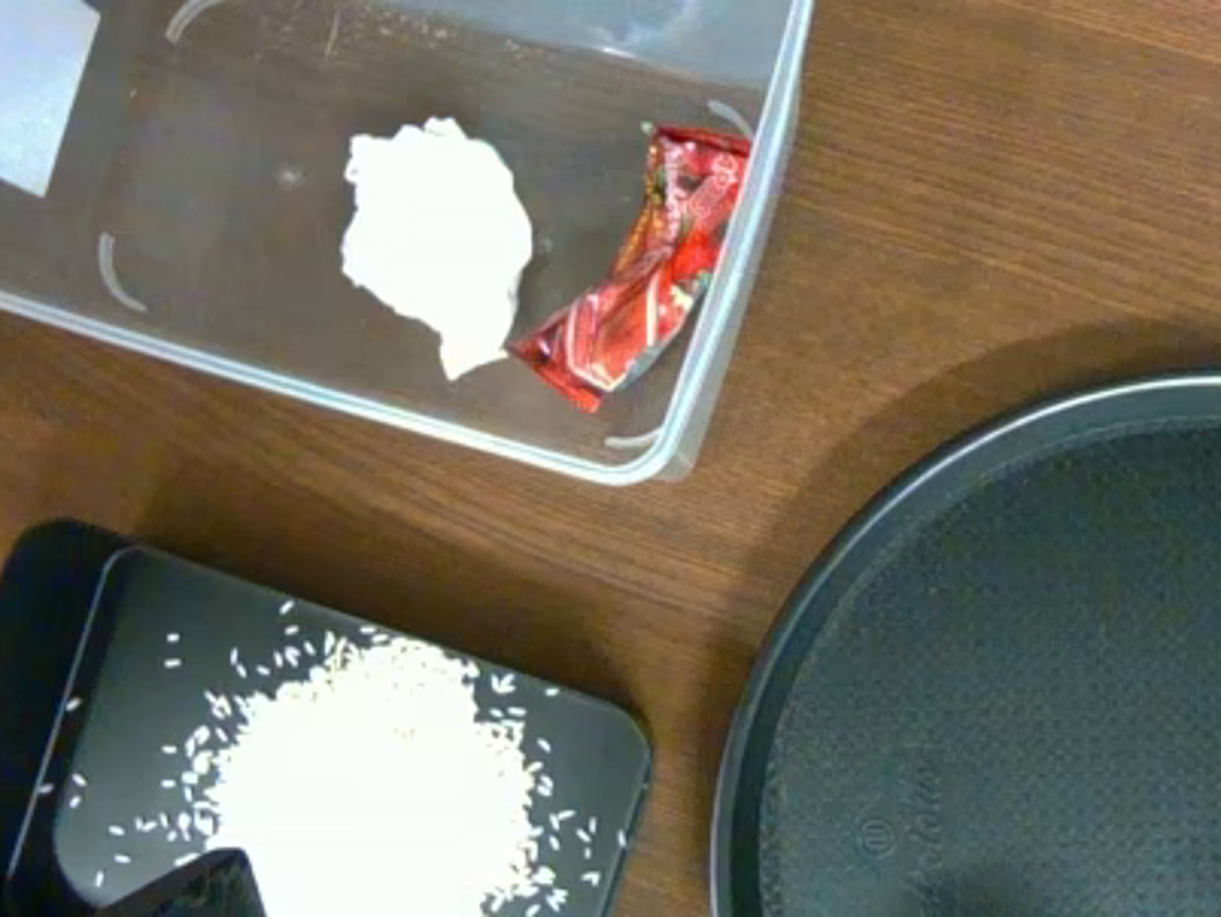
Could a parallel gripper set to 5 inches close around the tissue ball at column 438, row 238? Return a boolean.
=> True
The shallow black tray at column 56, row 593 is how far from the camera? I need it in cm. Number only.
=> 40.7
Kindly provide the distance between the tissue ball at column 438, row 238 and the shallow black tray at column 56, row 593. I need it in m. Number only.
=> 0.219
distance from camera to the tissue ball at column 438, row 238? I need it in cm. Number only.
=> 38.8
